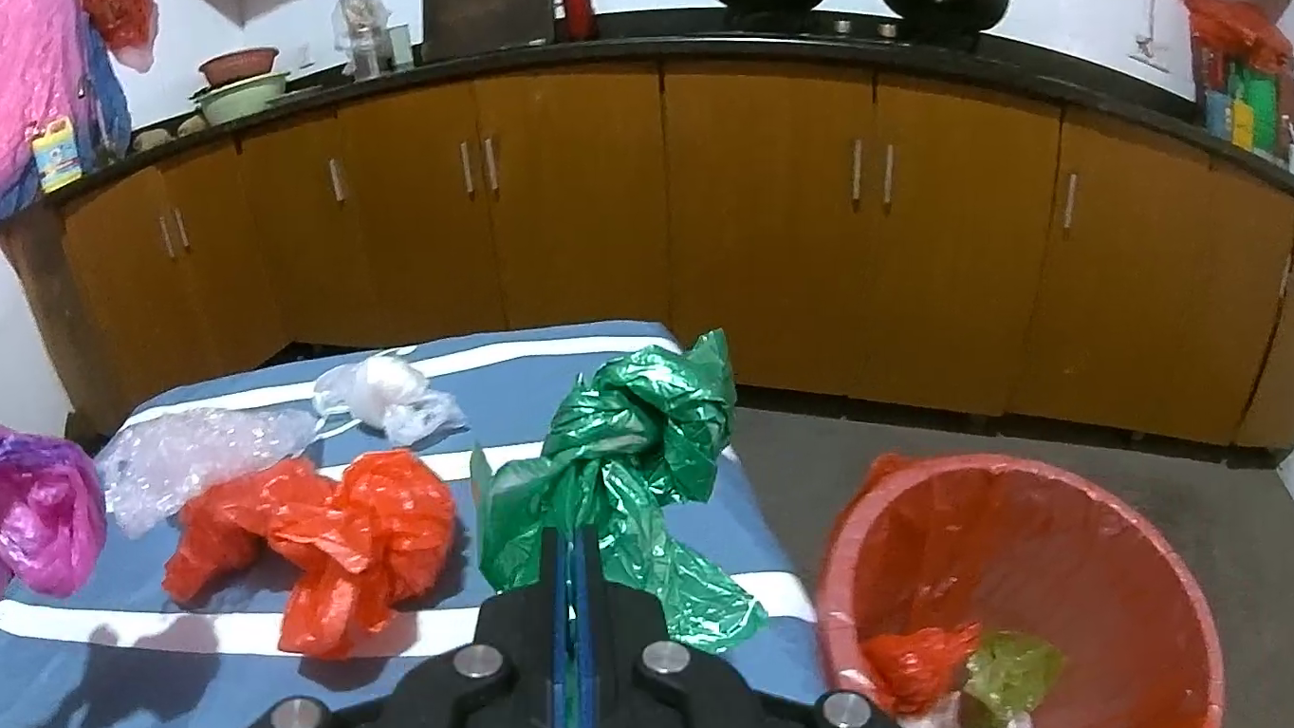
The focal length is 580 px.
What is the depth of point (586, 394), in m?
0.145
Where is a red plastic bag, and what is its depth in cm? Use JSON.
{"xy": [915, 667], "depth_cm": 27.7}
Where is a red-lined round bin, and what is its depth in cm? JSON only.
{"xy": [1006, 543], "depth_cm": 32.8}
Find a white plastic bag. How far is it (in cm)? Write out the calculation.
Location: (383, 393)
Edge pixels: (381, 429), (406, 363)
Size in pixels = √((406 − 381)² + (429 − 363)²) = 71 px
Real size ≈ 5.1 cm
Distance = focal length × real size ÷ size in pixels = 580 × 5.1 ÷ 71 = 41.7 cm
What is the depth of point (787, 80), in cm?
84.5
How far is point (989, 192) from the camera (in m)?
0.796
